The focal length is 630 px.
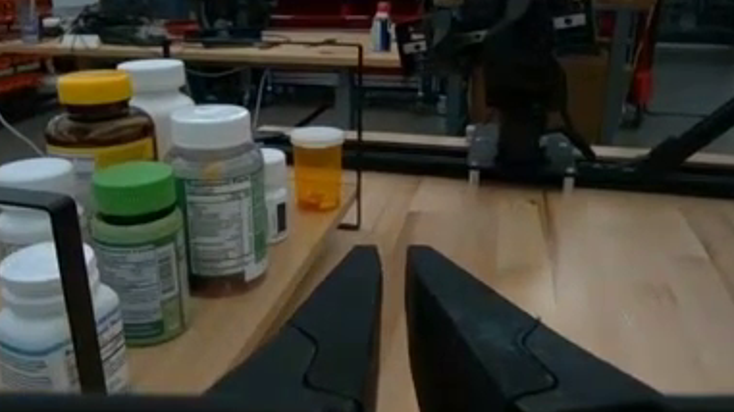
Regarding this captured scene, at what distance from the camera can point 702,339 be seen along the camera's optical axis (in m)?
0.457

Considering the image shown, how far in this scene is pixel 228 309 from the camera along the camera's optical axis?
1.308 feet

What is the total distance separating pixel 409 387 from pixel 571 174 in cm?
43.9

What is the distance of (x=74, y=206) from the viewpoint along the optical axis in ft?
0.657

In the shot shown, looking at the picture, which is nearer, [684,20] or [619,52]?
[619,52]

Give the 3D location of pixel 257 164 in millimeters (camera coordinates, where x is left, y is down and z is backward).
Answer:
(72, -27, -402)

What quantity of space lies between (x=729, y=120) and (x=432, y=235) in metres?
0.380

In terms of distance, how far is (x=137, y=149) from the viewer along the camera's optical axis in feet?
1.366

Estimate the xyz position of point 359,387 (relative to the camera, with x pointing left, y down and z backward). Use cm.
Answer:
(0.1, 1.8, -6.2)

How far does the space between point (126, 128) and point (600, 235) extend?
45.5 centimetres

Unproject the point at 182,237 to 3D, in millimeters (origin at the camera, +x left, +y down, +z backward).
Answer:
(109, 18, -364)

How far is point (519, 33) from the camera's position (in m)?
0.583

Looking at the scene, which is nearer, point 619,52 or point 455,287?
point 455,287

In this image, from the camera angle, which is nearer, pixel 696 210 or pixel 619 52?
pixel 696 210

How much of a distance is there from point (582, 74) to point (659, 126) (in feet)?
3.783

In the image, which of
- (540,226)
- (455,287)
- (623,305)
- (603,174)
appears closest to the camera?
(455,287)

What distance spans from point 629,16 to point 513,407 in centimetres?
284.2

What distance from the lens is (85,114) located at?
16.04 inches

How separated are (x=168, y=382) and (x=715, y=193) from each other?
663 mm

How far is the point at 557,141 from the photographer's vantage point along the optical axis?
0.768 metres

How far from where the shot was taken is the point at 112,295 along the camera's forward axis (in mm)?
295

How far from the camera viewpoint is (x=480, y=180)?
77.9 cm

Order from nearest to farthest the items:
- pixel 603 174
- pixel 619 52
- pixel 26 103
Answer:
pixel 603 174
pixel 619 52
pixel 26 103
